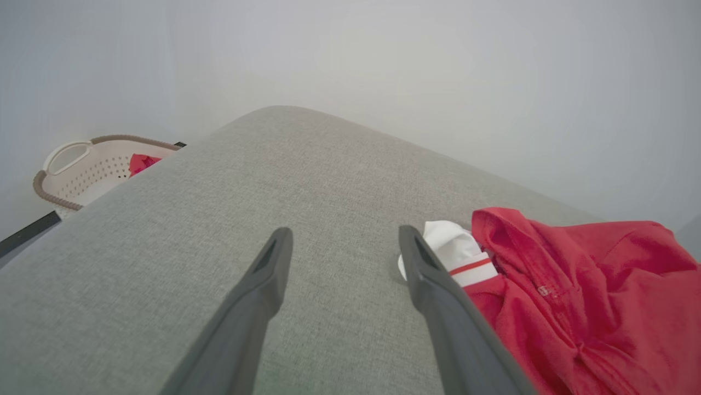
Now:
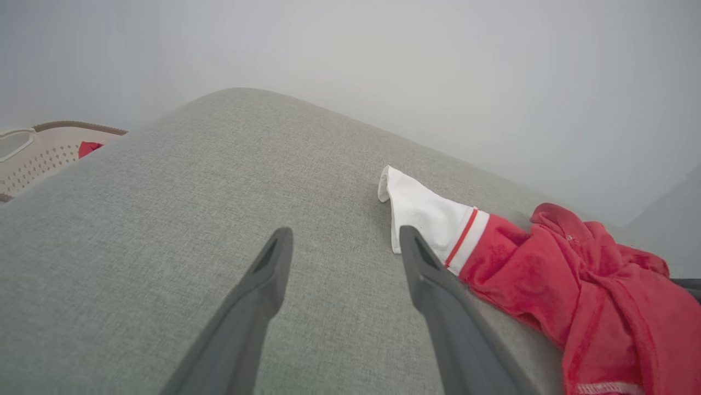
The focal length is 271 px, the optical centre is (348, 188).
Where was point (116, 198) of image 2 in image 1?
[184, 204]
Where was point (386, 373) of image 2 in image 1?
[433, 371]
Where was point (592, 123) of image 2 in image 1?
[626, 137]
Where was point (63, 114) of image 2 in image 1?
[116, 128]
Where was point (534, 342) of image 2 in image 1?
hidden
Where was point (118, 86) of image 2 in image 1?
[164, 103]
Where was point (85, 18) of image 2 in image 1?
[139, 42]
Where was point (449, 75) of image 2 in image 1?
[478, 91]
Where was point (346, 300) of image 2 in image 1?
[393, 302]
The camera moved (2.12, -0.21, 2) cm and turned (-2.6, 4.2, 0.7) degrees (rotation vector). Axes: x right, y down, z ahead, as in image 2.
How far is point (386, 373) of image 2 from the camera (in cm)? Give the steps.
In image 1: (433, 371)
Lens distortion: small
With the camera's turn undone = (433, 371) rotated by (2.6, -4.2, -0.7) degrees = (412, 349)
Shift in x = 412 - 386 = 26 px
Pixels from centre = 412 - 348 = 64 px
Depth = (focal length * move right - pixels from centre * move ahead) / shift = (271 * 2.12 - 64 * 2) / 26 = (574.52 - 128) / 26 = 446.52 / 26 = 17.2 cm
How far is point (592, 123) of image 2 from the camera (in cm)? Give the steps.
In image 1: (626, 137)
Lens distortion: too large to triangulate
Depth by eye ≈ 55.3 cm
